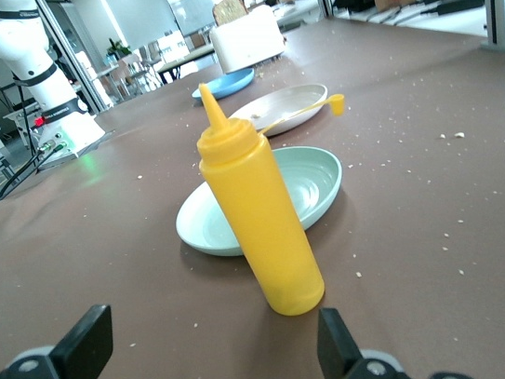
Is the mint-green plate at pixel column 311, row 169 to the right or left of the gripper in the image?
Right

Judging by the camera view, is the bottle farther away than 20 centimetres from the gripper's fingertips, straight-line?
No

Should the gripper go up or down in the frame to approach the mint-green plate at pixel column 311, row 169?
Up

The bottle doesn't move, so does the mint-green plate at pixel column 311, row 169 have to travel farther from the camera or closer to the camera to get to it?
Closer

